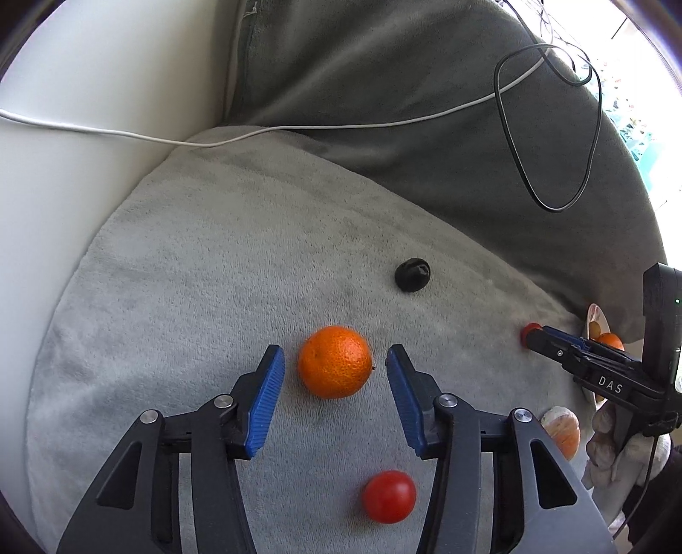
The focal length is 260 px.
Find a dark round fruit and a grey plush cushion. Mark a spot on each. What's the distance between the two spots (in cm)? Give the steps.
Dark round fruit: at (411, 275), depth ≈ 16.7 cm
Grey plush cushion: at (192, 264), depth ≈ 13.6 cm
Gap in the image plane ≈ 13.3 cm
Depth gap = 16.7 − 13.6 = 3.1 cm
Straight-line distance = √(gap in the image plane² + depth gap²) = √(13.3² + 3.1²) = 13.7 cm
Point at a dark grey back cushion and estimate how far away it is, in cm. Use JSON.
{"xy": [384, 85], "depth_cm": 16.2}
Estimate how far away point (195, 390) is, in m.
0.112
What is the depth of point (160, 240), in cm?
13.4
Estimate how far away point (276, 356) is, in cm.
11.0
